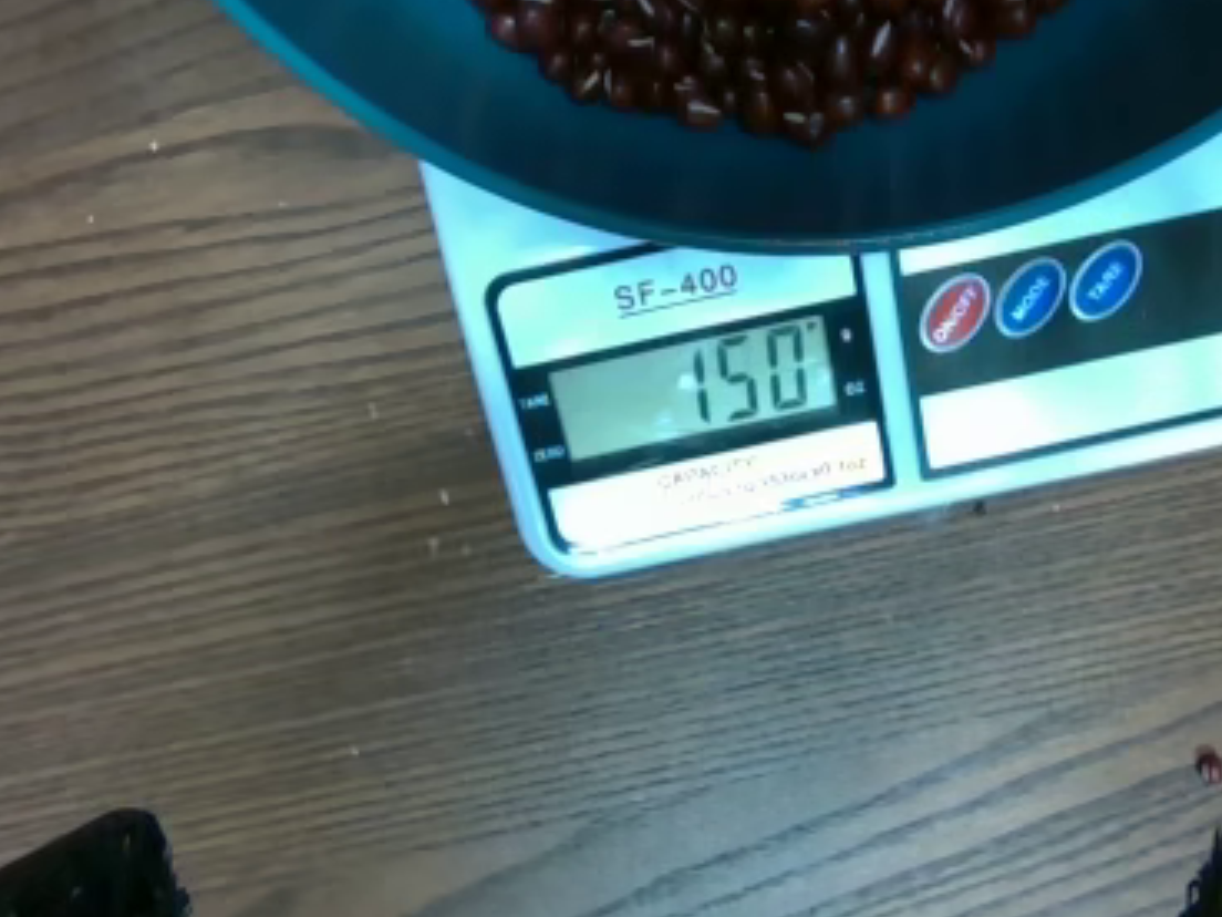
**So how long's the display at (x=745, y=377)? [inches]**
About 2.1 inches, I think.

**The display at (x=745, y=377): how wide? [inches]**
Close to 0.7 inches.

